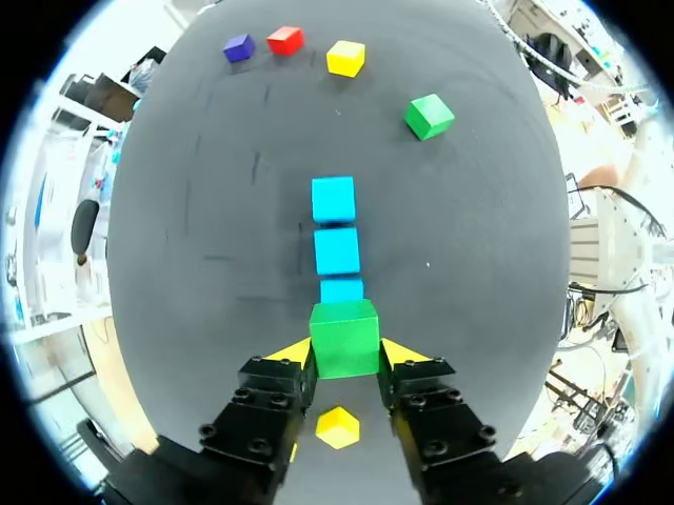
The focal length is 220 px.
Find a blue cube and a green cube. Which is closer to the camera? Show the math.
Blue cube: at (333, 195), depth ≈ 15.5 cm
Green cube: at (344, 326), depth ≈ 9.3 cm
Depths: 9.3 < 15.5
Closer: green cube
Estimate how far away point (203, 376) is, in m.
0.193
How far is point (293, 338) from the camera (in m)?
0.189
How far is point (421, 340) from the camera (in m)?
0.185
